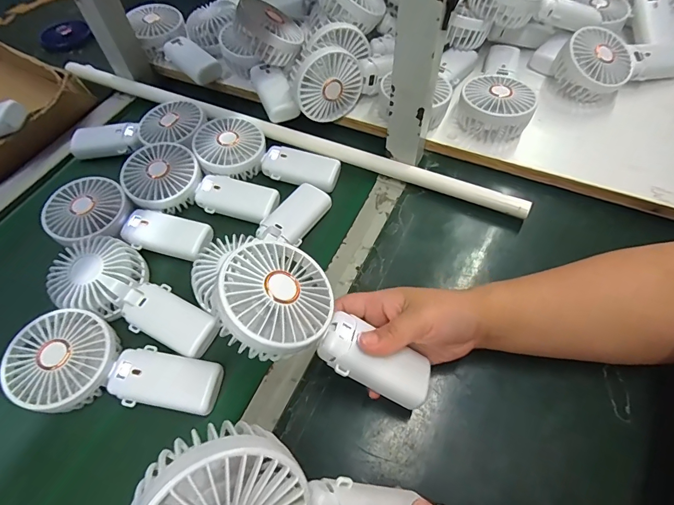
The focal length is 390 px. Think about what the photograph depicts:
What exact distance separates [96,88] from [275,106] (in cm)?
29.8

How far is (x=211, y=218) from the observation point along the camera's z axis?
0.46 m

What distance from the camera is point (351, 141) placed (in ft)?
1.62

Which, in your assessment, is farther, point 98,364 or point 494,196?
point 494,196

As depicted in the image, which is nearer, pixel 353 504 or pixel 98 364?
pixel 353 504

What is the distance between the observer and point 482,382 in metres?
0.36

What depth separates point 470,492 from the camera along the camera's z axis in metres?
0.31

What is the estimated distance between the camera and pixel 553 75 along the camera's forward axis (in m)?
0.53

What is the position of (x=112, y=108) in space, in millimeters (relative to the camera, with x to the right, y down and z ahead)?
(-336, -216, 591)

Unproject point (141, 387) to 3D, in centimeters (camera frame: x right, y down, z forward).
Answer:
(-17.0, 11.8, 34.4)

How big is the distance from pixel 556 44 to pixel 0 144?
0.74 meters

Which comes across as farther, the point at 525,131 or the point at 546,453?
the point at 525,131

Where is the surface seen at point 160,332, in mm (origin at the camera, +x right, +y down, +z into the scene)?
(-168, 76, 376)

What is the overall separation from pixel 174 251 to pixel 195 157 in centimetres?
12.1

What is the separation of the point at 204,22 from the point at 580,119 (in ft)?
1.77

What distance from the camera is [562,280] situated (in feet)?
1.07

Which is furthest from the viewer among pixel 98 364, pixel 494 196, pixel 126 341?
pixel 494 196

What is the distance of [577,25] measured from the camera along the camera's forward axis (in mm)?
522

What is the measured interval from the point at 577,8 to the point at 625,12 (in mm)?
122

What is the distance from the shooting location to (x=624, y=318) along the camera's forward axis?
31.5cm

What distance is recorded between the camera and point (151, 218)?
1.442 ft

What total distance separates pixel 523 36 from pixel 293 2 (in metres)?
0.34

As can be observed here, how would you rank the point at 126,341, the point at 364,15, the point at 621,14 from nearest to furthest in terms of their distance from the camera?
the point at 126,341 < the point at 364,15 < the point at 621,14
